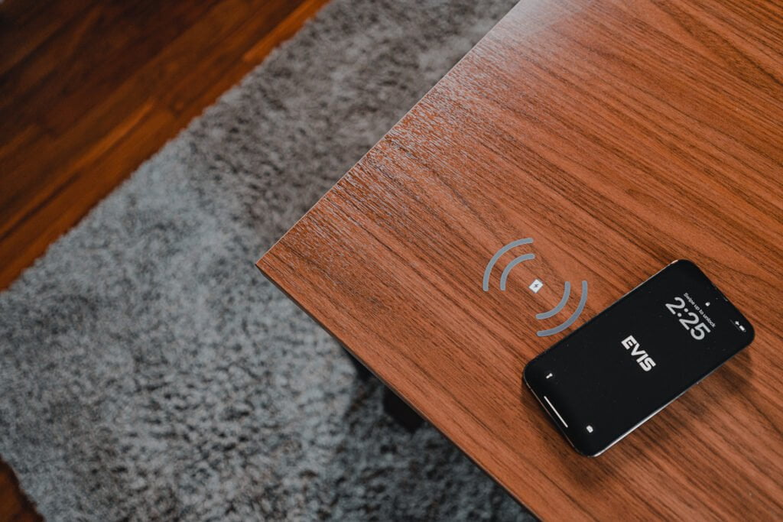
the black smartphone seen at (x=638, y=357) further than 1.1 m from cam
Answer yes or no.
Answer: no
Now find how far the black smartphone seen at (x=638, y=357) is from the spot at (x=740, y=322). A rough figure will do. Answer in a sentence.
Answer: They're about 0.07 m apart.
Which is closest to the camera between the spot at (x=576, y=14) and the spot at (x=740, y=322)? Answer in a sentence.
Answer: The spot at (x=740, y=322) is nearer the lens.
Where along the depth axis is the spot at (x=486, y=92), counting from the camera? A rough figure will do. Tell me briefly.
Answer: Approximately 0.53 m.
